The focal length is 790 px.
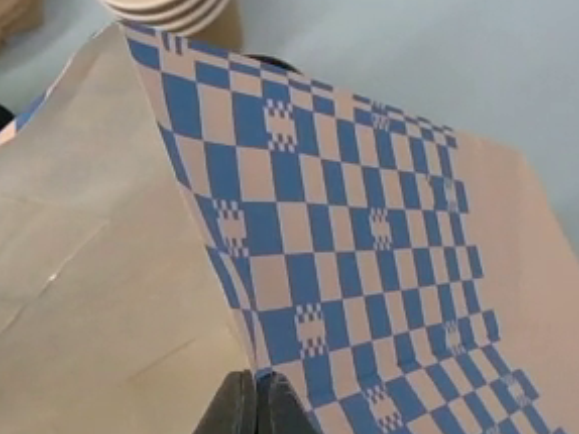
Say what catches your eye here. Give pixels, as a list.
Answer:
- blue-checked bag [418, 253]

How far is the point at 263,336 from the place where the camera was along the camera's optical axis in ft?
0.494

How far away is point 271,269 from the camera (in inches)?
6.24

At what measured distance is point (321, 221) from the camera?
0.180 meters

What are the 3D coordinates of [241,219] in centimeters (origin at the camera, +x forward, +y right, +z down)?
(15.4, -0.9, 0.1)

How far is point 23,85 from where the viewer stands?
0.624 meters

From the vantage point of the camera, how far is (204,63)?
0.157 metres

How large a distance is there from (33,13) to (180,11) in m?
0.180

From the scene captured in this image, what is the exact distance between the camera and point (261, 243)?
6.22 inches

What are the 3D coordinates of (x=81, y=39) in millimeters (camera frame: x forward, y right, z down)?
(630, -163, -138)

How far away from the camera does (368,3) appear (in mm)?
601

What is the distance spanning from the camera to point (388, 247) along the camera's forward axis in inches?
8.16

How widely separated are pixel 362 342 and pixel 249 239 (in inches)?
1.76
